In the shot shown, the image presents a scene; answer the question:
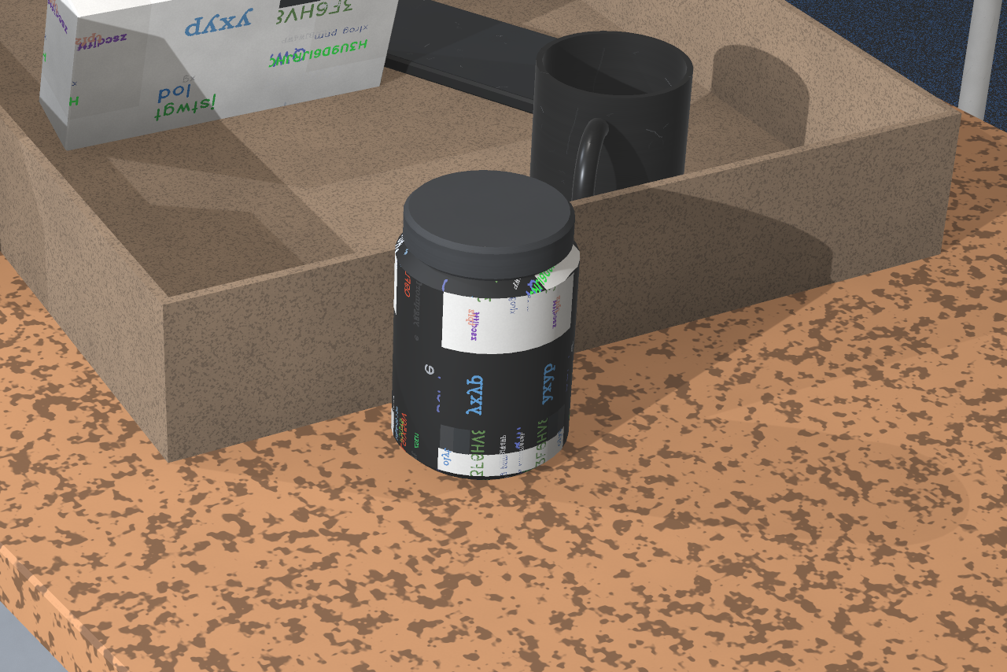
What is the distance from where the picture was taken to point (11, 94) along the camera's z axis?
1301 mm

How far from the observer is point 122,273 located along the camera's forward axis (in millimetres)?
1020

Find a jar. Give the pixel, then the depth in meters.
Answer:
[484,324], 0.978 meters

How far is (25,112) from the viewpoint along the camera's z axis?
1284mm

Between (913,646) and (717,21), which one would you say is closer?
(913,646)

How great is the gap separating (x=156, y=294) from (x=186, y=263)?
16.8cm

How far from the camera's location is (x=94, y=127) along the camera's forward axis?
1.25m

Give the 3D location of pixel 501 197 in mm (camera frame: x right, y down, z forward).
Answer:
(-1, -55, 1001)

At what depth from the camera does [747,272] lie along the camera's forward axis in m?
1.14

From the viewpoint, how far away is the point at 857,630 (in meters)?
0.95

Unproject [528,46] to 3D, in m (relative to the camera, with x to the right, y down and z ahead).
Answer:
(0.013, -0.157, 1.359)

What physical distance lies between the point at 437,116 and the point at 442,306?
1.105 ft

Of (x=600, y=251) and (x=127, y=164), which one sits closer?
(x=600, y=251)

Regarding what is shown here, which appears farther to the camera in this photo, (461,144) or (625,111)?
(461,144)

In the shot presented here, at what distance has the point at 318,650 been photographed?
0.93m

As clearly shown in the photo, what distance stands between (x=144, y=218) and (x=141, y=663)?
1.091 feet

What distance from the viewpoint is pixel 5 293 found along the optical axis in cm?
113.5

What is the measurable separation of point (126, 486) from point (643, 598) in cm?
21.5
